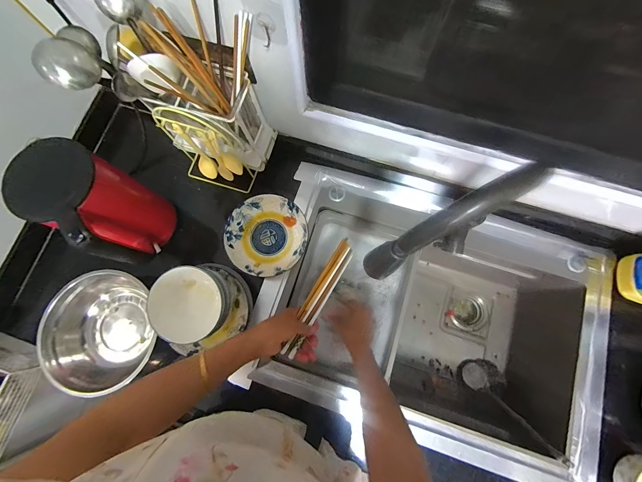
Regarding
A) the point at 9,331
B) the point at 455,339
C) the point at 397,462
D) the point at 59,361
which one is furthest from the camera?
the point at 455,339

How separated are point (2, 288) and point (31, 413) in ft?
1.398

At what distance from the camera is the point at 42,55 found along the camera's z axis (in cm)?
34.9

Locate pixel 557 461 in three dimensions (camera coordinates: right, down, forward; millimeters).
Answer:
(447, 416, 520)

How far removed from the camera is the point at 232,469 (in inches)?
9.11

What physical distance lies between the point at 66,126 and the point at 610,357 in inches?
51.81

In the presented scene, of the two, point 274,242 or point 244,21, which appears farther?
point 274,242

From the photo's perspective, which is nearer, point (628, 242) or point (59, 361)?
point (59, 361)

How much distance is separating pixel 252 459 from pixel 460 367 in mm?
691

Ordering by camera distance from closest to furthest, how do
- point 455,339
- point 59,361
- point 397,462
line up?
point 397,462, point 59,361, point 455,339

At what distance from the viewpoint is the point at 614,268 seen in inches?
23.53

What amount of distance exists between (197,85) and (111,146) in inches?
16.84

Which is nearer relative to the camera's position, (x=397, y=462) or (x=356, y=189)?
(x=397, y=462)

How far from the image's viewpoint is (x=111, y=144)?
0.716 m

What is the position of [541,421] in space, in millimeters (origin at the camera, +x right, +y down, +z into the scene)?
(480, 392, 599)

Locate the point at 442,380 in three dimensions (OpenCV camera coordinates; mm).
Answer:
(328, 375, 742)

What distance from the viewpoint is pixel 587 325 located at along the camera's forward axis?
0.581 metres

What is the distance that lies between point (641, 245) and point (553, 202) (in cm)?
19.5

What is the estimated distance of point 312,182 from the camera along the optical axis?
0.646 m

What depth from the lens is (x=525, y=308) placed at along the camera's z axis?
72.8cm

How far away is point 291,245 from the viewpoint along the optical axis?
1.978 feet

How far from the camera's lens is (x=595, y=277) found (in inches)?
23.52

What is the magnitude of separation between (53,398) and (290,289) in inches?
31.46
